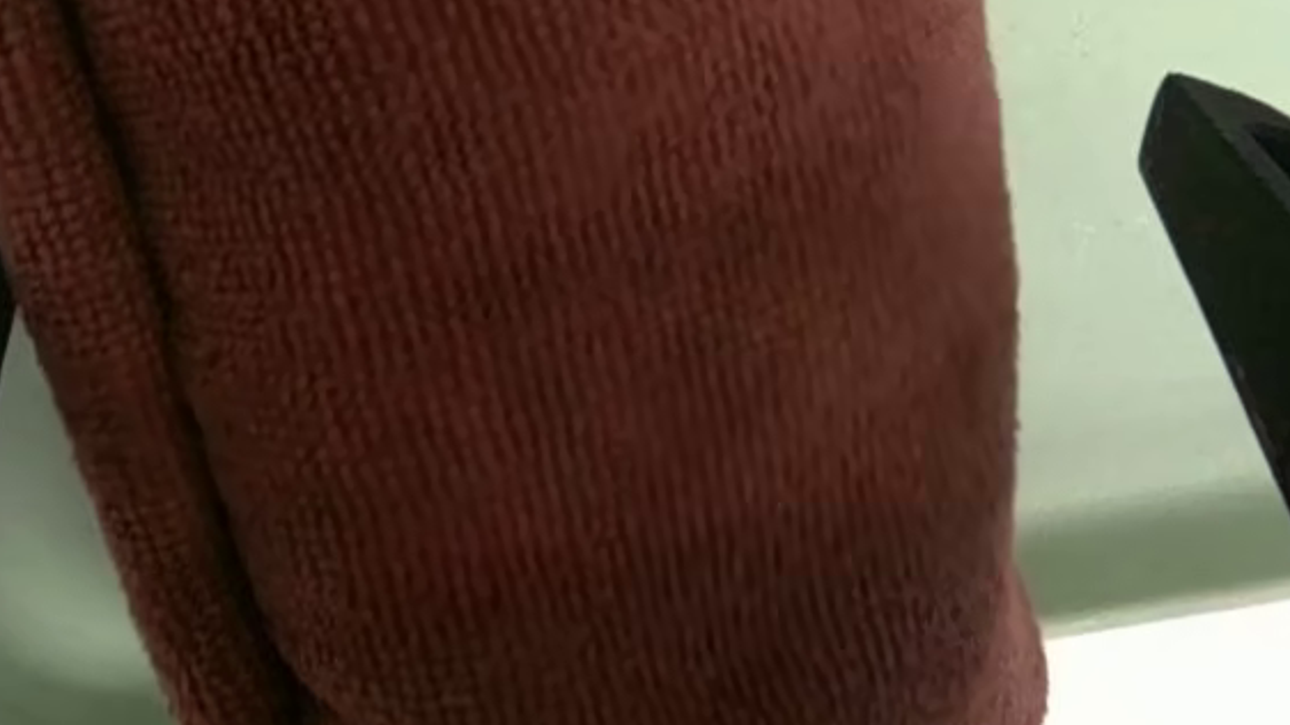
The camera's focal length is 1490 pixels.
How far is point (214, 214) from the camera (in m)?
0.10
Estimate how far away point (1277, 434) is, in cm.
10.3
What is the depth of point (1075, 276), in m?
0.17
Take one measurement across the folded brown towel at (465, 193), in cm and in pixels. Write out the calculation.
Real span ≈ 7.2 cm
Opposite edges: (16, 301), (991, 67)
Apparent span = √((991 - 16)² + (301 - 67)²) = 1003 px
